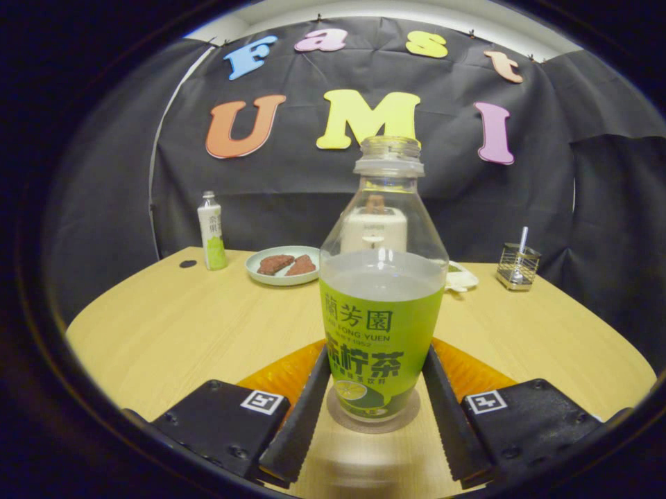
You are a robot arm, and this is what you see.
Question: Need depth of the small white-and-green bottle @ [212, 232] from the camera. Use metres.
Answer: 0.470 metres.

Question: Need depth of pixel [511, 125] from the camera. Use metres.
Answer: 0.501 metres.

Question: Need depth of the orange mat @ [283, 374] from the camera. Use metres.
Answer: 0.097 metres.

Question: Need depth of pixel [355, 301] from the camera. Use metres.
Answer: 0.088 metres.

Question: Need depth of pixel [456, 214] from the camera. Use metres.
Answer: 0.647 metres.

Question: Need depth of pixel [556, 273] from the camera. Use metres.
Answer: 0.609 metres.

